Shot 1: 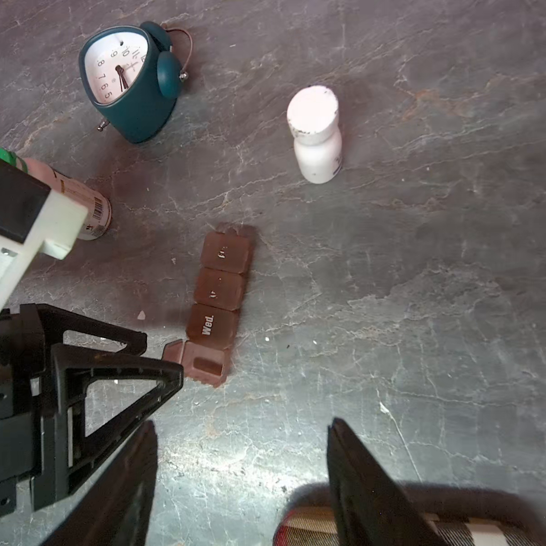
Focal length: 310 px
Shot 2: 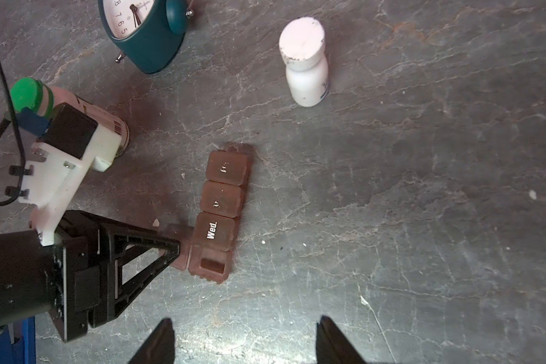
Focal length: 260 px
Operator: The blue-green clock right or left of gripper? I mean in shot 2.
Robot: left
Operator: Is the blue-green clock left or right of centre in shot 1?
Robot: left
